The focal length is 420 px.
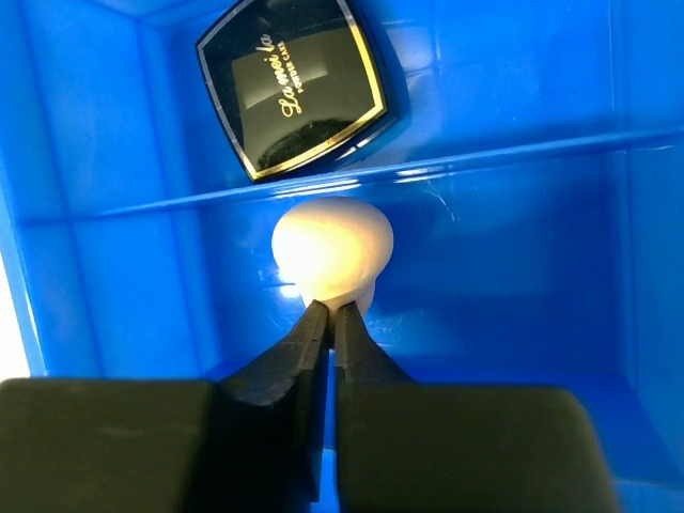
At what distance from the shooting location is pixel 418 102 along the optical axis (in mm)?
154

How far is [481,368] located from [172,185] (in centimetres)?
15.2

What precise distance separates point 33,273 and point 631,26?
0.200 m

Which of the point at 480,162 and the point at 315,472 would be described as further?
the point at 480,162

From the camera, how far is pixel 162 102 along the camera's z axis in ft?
0.595

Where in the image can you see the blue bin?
[513, 156]

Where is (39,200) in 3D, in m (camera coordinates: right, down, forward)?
(-0.103, -0.018, 0.137)

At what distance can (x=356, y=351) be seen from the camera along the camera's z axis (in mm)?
95

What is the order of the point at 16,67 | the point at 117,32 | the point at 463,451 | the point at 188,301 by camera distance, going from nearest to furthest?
1. the point at 463,451
2. the point at 16,67
3. the point at 117,32
4. the point at 188,301

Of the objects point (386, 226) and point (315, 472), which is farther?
point (386, 226)

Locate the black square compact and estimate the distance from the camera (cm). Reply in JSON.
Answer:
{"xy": [296, 88], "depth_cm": 14.8}

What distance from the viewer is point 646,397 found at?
0.133 m

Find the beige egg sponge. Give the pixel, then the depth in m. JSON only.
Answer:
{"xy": [331, 249], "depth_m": 0.128}

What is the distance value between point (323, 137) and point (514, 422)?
0.430 feet

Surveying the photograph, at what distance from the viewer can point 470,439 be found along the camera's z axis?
0.101 feet

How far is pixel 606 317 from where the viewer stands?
0.146m

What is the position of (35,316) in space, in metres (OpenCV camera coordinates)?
(-0.105, 0.021, 0.137)

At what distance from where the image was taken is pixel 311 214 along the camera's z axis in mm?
132

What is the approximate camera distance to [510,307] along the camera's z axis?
0.158 meters

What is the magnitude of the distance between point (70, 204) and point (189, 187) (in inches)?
2.13
